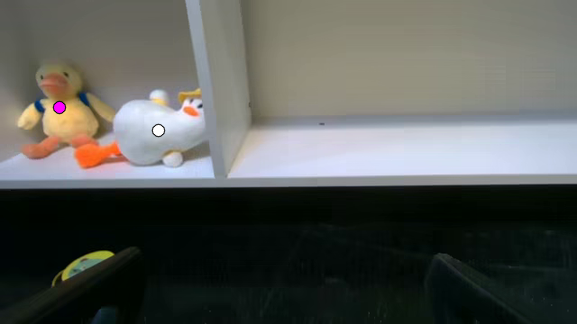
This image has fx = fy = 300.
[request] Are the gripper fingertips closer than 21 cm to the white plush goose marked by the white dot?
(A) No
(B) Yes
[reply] A
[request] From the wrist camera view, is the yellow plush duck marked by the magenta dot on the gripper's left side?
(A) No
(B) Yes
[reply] B
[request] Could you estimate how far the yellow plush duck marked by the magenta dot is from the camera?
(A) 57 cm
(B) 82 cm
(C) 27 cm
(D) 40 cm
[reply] D
